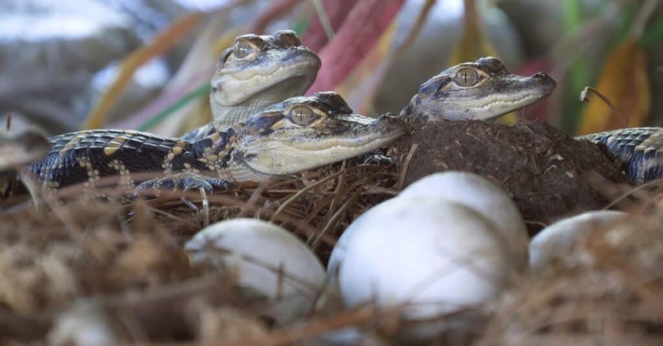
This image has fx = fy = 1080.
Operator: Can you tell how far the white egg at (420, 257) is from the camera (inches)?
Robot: Roughly 11.1 inches
